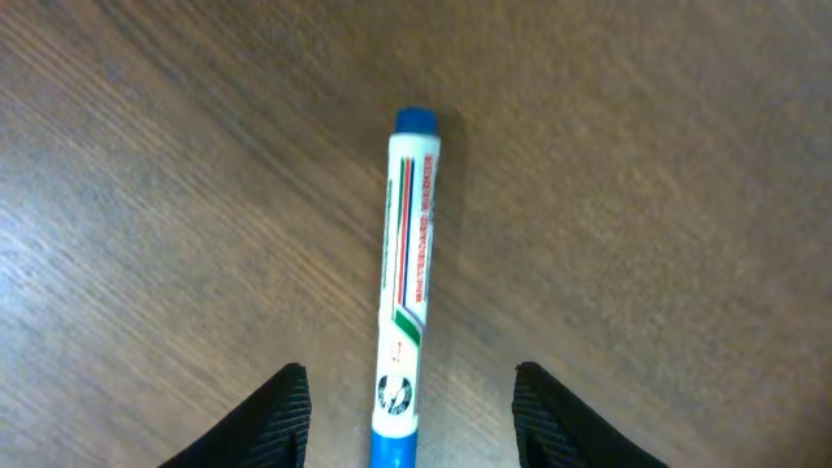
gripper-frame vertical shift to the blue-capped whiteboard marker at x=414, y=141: 1.6 in up
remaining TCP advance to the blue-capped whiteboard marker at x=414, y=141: 2.2 in
